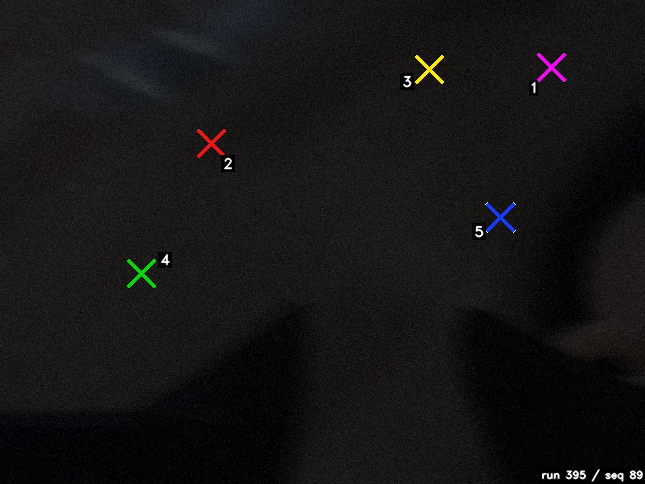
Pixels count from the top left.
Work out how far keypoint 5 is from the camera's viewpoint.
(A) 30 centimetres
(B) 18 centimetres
(B) 18 centimetres
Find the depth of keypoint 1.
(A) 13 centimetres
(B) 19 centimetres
(B) 19 centimetres
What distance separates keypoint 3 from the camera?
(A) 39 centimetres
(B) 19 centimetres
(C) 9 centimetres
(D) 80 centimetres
(B) 19 centimetres
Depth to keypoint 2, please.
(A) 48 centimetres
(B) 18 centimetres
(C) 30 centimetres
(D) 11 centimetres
(B) 18 centimetres
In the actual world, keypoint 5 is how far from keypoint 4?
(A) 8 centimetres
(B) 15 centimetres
(B) 15 centimetres
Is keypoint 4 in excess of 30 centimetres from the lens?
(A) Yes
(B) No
(B) No
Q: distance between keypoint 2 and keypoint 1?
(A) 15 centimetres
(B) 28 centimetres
(A) 15 centimetres
